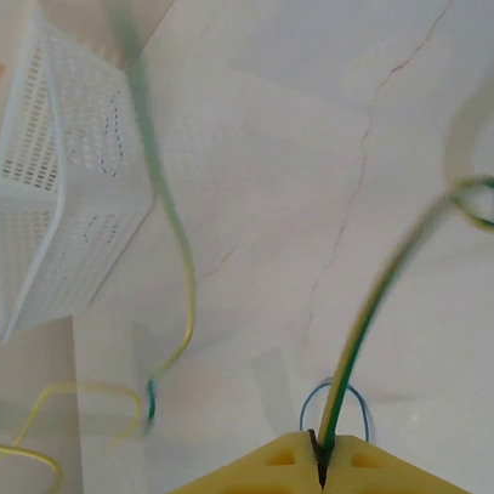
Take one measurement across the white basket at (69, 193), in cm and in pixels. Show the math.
Actual size ≈ 33.9 cm
Opposite edges: (64, 36), (74, 313)
Size in pixels = √((74 - 64)² + (313 - 36)²) = 277 px
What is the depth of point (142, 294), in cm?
53.3
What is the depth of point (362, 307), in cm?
28.7
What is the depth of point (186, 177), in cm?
45.6
